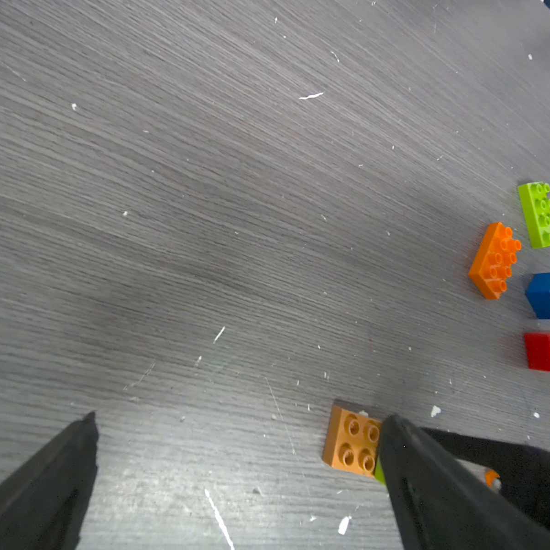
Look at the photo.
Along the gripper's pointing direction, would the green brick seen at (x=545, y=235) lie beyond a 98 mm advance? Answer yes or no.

yes

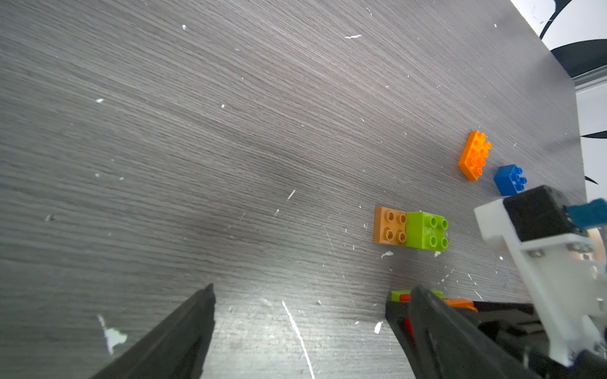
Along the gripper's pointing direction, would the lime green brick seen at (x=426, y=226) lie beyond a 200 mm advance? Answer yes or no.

no

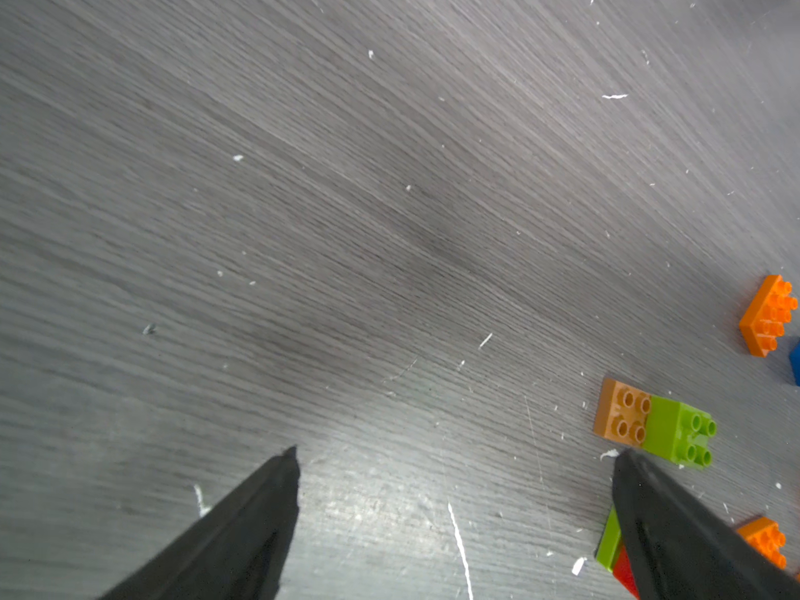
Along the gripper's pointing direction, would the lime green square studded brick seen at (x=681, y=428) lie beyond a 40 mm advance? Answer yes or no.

yes

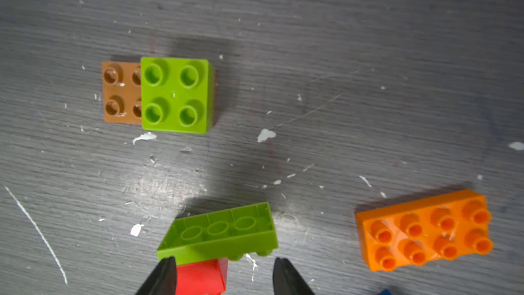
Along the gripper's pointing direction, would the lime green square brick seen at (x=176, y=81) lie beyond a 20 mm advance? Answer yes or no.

yes

